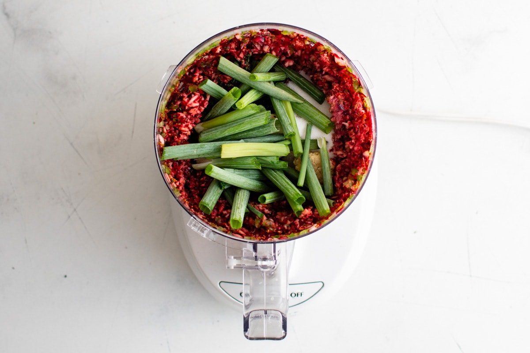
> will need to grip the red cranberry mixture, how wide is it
Roughly 7.0 in.
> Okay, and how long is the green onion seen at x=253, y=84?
Roughly 3.0 in.
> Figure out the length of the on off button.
Roughly 3.7 in.
